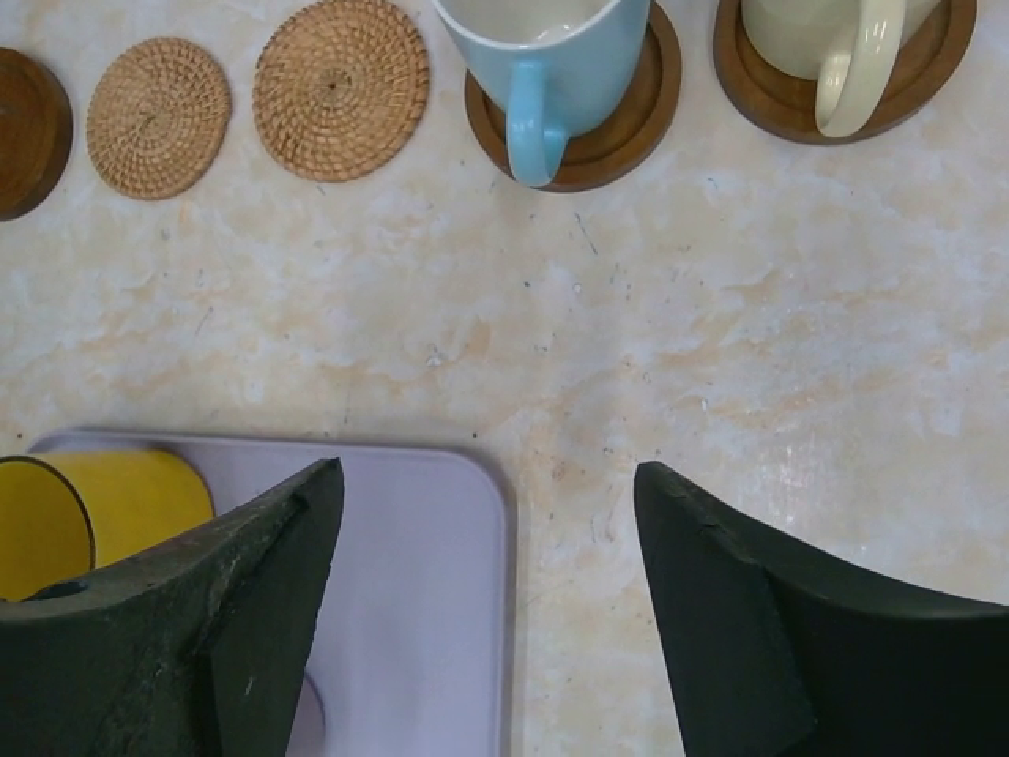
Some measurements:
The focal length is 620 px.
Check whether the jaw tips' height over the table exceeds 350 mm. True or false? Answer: False.
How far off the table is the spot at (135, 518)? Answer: About 65 mm.
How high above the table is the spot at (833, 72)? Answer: About 30 mm.
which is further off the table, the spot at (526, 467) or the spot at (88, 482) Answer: The spot at (88, 482).
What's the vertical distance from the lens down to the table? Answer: About 310 mm.
